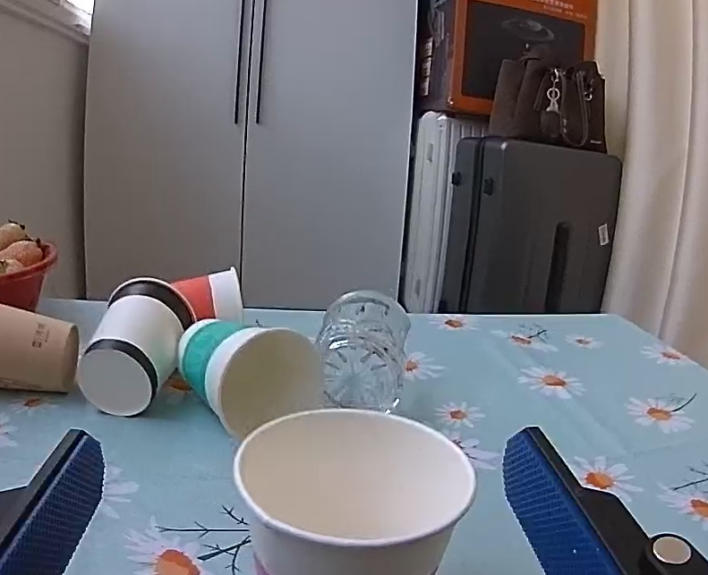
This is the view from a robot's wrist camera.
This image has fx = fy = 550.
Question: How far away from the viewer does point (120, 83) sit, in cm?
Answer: 146.5cm

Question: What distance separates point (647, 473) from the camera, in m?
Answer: 0.314m

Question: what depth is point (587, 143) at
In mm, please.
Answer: 1238mm

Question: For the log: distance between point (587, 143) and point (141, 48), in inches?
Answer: 49.7in

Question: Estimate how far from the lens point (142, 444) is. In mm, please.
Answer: 310mm

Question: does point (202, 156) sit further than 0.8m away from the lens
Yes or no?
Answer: yes

